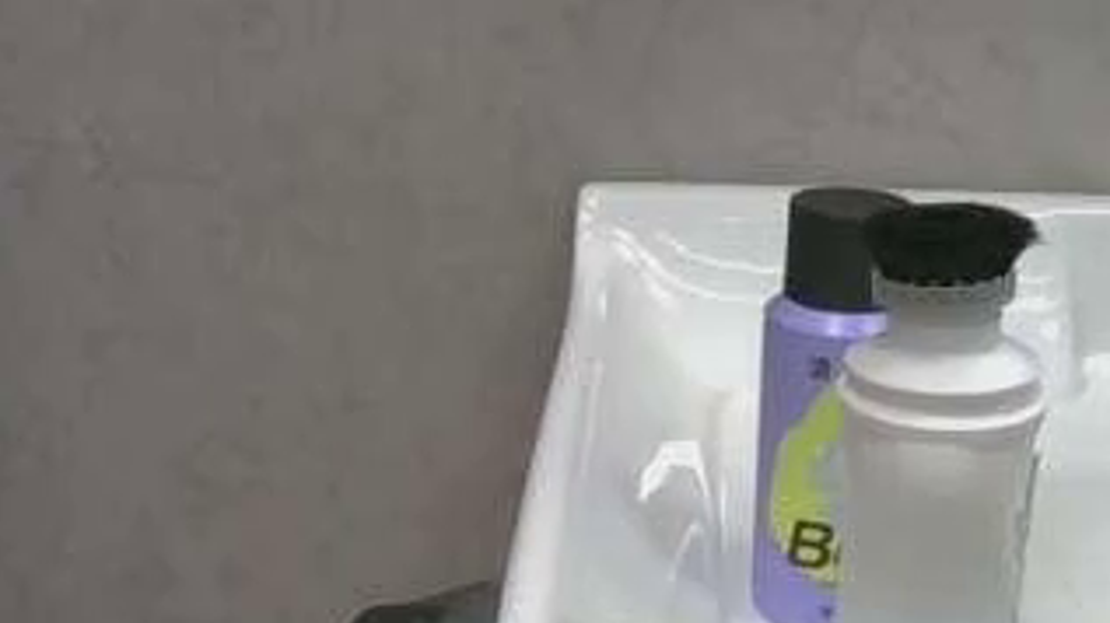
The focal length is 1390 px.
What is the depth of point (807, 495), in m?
0.374
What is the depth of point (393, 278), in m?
0.617
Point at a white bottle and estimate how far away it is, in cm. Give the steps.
Position in the image: (943, 397)
Edges: (842, 461), (1035, 467)
Size in pixels = sqrt((1035 - 842)^2 + (467 - 461)^2) = 193 px
True size: about 3.5 cm
Distance from the camera = focal length * true size / size in pixels = 1390 * 3.5 / 193 = 25.2 cm
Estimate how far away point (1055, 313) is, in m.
0.586
